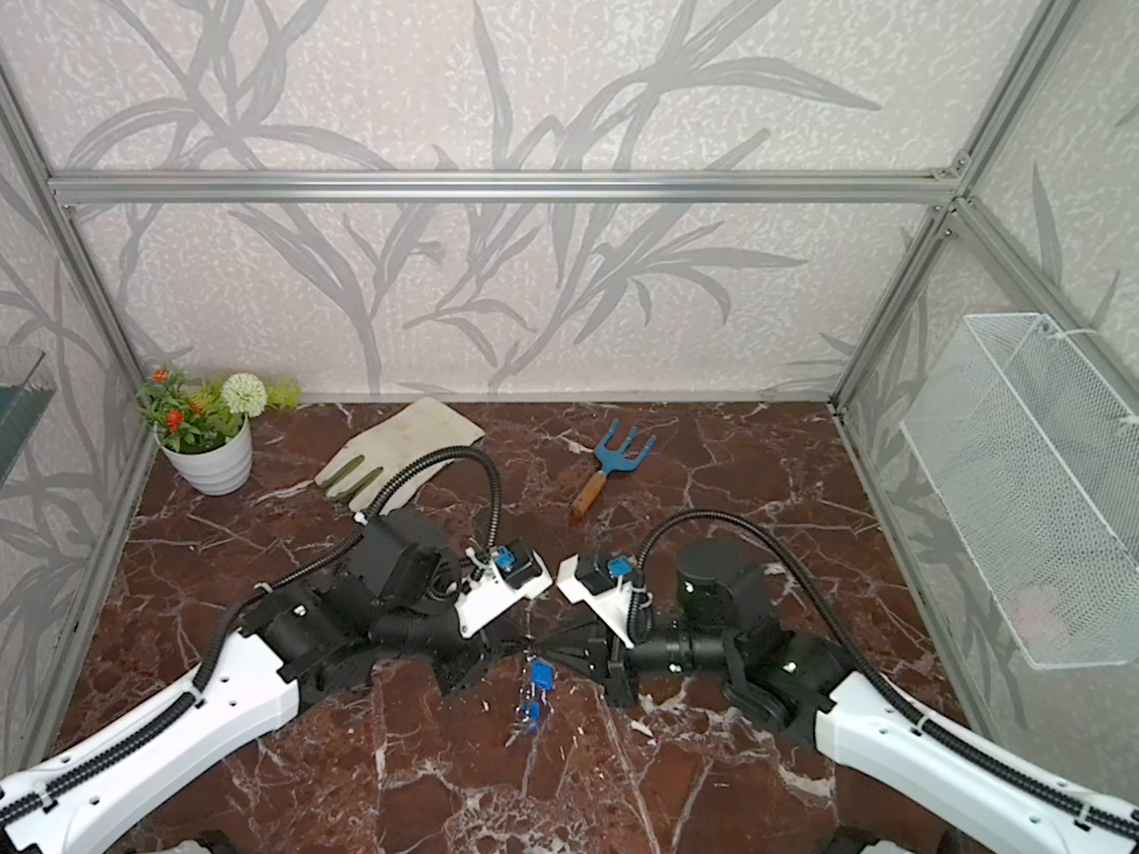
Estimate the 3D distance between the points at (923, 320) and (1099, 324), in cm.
30.5
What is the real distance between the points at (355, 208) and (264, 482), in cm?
43.2
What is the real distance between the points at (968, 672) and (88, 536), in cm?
126.3
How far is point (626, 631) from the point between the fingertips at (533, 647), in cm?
11.6
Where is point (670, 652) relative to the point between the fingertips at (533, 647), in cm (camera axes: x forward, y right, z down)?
-7.6, 11.5, -1.5
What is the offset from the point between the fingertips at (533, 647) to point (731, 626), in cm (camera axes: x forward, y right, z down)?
-12.3, 15.2, -4.9
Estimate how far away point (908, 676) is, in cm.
93.0
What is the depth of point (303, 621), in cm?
54.1
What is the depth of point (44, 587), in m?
0.993
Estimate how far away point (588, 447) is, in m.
1.177
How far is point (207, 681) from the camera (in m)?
0.490
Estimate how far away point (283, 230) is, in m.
1.042
